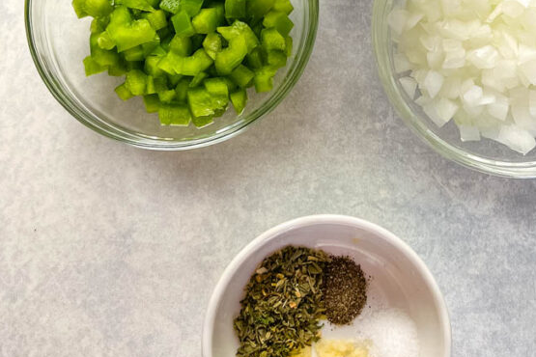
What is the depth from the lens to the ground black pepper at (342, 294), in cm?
50.5
